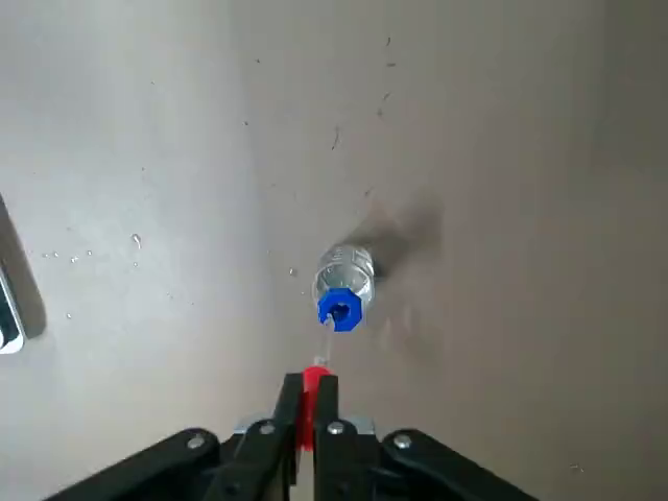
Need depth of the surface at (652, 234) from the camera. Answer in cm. 39.0
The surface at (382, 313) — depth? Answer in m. 0.431
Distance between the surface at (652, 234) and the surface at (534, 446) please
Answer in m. 0.269
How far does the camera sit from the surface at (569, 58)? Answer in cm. 35.0
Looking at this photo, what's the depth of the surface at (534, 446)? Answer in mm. 471
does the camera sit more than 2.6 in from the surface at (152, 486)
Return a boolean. True
